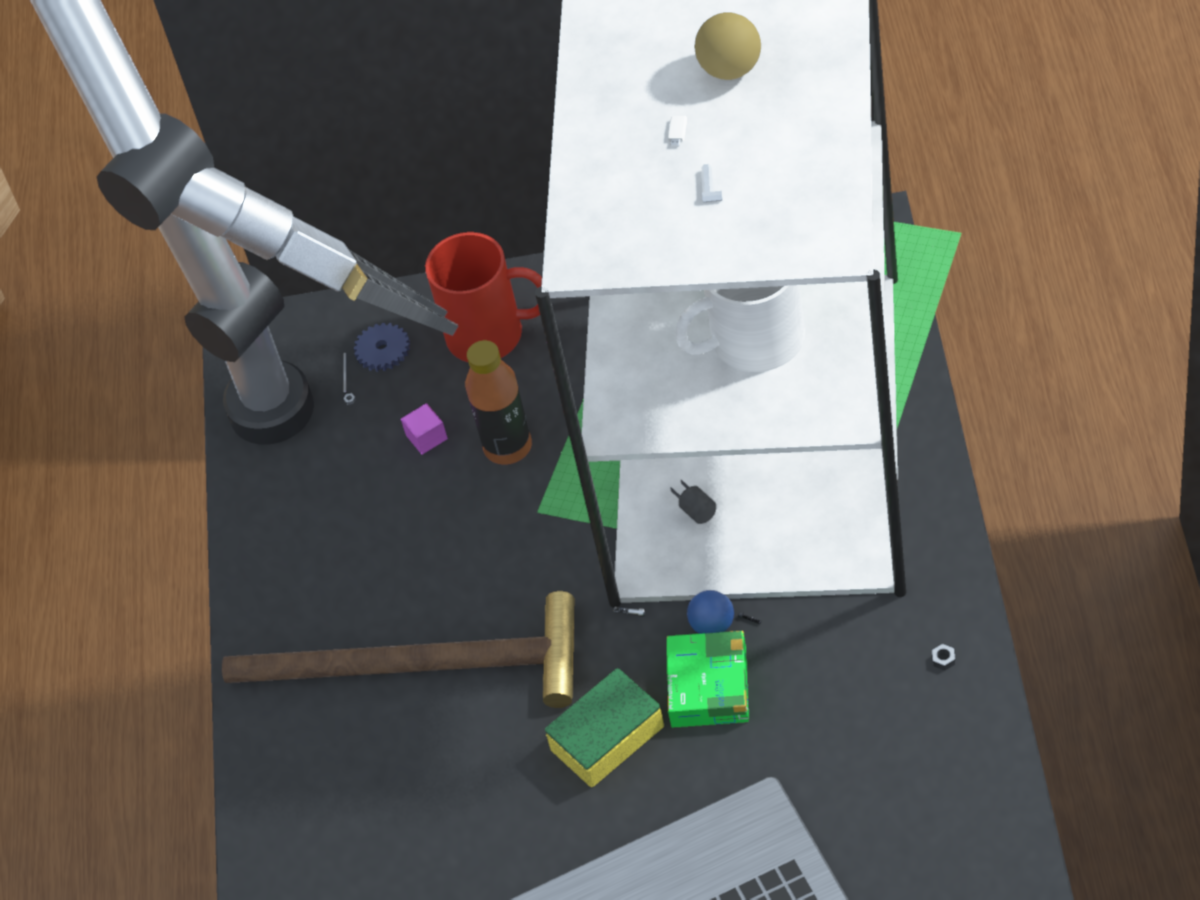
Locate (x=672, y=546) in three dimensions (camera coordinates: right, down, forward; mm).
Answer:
(68, 91, 2612)

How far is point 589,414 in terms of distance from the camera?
2.433 meters

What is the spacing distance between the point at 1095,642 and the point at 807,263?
1.234 meters

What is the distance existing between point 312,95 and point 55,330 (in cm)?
87.2

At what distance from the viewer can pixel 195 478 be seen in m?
3.633

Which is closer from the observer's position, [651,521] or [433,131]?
[651,521]

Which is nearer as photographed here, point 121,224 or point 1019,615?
point 1019,615

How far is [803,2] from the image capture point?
2.382 m

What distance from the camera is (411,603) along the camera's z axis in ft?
8.607

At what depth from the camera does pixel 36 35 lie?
4.177 meters

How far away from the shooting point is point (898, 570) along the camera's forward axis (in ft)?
8.262

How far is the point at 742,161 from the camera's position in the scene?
2.282 m

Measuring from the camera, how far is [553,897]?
240.5cm

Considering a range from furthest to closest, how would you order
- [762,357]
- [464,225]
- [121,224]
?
[121,224] > [464,225] > [762,357]

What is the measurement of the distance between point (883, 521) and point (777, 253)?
456 millimetres

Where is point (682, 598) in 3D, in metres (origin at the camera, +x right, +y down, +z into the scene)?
(0.077, 0.138, 2.581)

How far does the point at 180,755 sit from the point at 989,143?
1.374 meters
